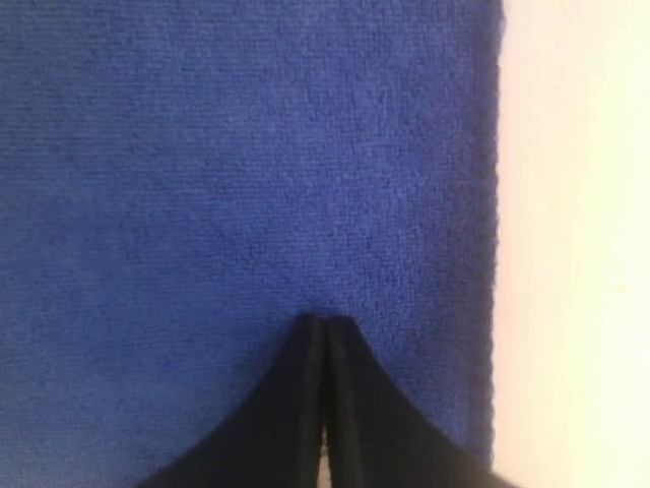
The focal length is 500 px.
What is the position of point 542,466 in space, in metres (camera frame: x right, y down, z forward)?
(0.061, 0.068, 0.141)

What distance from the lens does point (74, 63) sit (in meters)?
0.10

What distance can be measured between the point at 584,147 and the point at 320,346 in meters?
0.08

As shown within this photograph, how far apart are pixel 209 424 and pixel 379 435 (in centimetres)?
6.2

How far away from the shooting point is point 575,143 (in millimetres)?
122

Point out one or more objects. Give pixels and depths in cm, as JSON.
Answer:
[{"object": "blue towel", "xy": [255, 153], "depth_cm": 10.8}]

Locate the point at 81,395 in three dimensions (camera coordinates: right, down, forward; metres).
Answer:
(-0.055, 0.039, 0.115)

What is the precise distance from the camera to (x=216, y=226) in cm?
11.0

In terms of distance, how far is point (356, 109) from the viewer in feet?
0.35

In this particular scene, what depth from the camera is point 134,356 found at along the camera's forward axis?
11.5 cm

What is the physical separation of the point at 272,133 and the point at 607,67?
0.264 feet

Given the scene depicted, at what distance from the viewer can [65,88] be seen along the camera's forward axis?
0.10 metres

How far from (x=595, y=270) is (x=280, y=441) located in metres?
0.10

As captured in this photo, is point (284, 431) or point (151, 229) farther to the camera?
point (151, 229)

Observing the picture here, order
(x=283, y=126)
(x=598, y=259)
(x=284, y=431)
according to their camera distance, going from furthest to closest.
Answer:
(x=598, y=259), (x=283, y=126), (x=284, y=431)

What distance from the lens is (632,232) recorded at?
0.419 feet

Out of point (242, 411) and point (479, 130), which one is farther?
point (479, 130)

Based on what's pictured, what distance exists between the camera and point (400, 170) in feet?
0.36
